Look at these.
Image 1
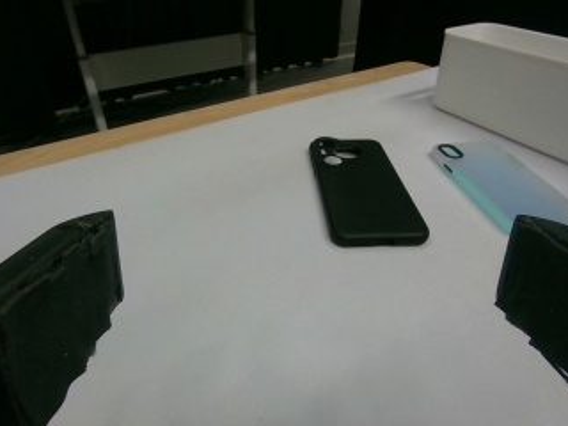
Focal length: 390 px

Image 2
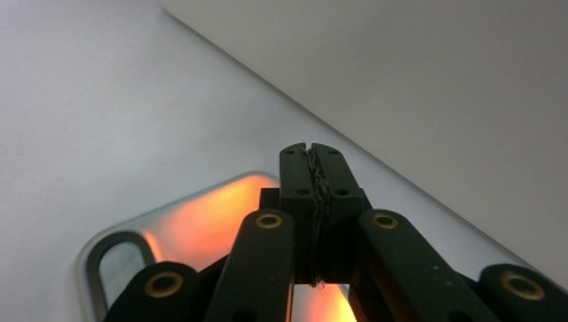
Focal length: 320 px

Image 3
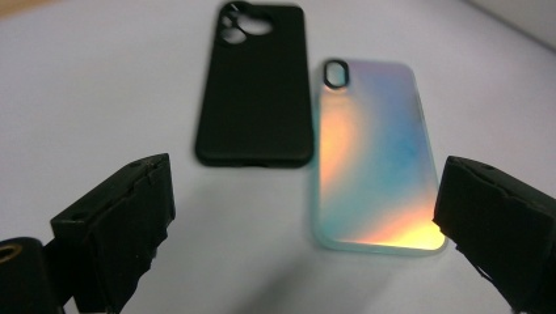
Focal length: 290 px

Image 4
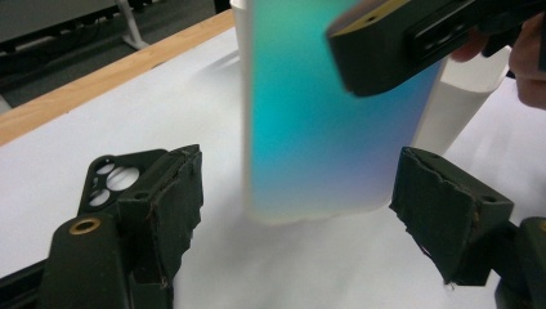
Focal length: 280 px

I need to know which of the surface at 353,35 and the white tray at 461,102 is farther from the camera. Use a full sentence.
Seen from the camera, of the surface at 353,35 and the white tray at 461,102 the further one is the white tray at 461,102.

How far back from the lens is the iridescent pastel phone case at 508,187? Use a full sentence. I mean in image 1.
The depth at the iridescent pastel phone case at 508,187 is 35.7cm.

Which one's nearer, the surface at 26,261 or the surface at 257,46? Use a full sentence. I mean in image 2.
Between the surface at 26,261 and the surface at 257,46, the one more in the foreground is the surface at 26,261.

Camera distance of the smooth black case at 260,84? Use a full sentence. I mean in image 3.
Measured from the camera, the smooth black case at 260,84 is 20.4cm away.

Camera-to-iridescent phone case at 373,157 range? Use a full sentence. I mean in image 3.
The depth of the iridescent phone case at 373,157 is 18.8cm.

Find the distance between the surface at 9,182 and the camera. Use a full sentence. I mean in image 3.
The surface at 9,182 sits 17.1cm from the camera.

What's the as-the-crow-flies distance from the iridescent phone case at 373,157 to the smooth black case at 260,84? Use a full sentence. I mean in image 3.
The estimated distance from the smooth black case at 260,84 to the iridescent phone case at 373,157 is 9.3cm.

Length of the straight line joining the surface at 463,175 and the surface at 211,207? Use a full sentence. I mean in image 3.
The distance of the surface at 463,175 from the surface at 211,207 is about 12.9cm.

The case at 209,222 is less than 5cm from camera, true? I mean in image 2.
no

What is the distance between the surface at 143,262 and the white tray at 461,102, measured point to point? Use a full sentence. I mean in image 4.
distance from the surface at 143,262 to the white tray at 461,102 is roughly 24.0cm

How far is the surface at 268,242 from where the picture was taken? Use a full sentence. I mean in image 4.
Along the camera's viewing axis, the surface at 268,242 is 22.6cm out.

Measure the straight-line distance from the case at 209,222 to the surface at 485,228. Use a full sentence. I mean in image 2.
The real-world distance between the case at 209,222 and the surface at 485,228 is approximately 10.6cm.

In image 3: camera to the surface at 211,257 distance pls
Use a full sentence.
The image puts the surface at 211,257 at a depth of 15.4cm.

